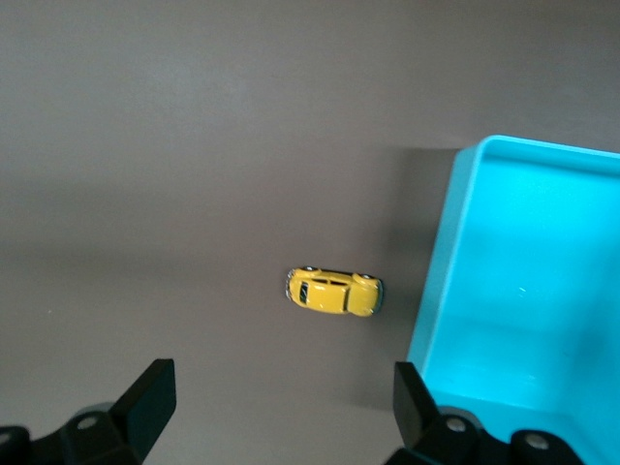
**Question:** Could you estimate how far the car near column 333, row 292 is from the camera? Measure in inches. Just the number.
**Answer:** 16.7

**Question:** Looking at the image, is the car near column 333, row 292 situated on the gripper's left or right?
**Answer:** right

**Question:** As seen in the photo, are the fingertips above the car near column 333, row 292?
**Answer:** no

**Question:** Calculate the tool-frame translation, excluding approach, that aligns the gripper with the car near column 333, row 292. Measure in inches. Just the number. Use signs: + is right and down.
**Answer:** 1.5, 1.4

